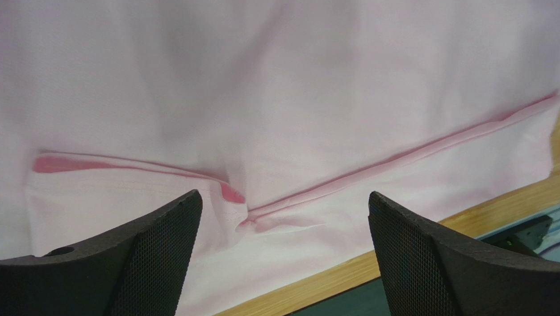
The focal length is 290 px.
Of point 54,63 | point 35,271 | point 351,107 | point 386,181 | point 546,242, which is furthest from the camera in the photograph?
point 546,242

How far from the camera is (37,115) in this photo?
0.181 m

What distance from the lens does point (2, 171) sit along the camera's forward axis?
189mm

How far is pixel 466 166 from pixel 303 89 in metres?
0.237

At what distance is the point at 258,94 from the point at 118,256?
163 millimetres

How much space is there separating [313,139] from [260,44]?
91 mm

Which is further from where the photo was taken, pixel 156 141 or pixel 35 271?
pixel 156 141

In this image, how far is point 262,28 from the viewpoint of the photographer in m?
0.198

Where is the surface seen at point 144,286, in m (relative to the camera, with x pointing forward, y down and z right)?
(0.090, 0.040, -0.042)

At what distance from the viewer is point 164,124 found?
207 mm

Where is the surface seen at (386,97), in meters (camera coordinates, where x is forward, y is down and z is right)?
(0.256, -0.053, 0.095)

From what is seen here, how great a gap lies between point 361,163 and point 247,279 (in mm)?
170

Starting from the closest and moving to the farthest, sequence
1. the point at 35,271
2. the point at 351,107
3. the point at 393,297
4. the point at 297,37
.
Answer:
the point at 35,271 < the point at 393,297 < the point at 297,37 < the point at 351,107

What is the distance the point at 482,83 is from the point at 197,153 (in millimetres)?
283

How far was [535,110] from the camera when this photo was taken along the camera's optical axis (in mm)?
329

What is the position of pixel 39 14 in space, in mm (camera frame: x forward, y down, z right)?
(160, -78, -131)

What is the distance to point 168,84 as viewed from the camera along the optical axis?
0.643 ft

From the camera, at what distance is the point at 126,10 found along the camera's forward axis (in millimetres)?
171

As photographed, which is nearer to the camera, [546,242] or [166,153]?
[166,153]

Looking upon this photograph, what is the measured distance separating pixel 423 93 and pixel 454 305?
0.772 ft

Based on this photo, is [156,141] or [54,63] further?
[156,141]

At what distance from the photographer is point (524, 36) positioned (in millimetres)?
273

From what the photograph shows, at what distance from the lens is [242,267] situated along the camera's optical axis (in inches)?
11.61
